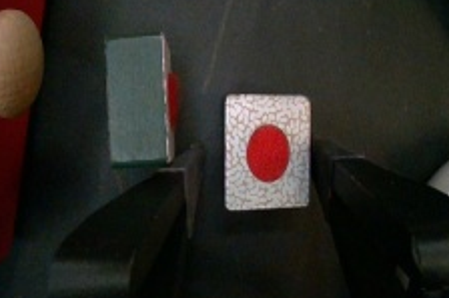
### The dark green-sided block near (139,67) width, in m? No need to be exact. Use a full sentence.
The span of the dark green-sided block near (139,67) from edge to edge is 0.02 m.

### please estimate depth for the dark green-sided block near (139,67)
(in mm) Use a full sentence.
The estimated depth of the dark green-sided block near (139,67) from the camera is 119 mm.

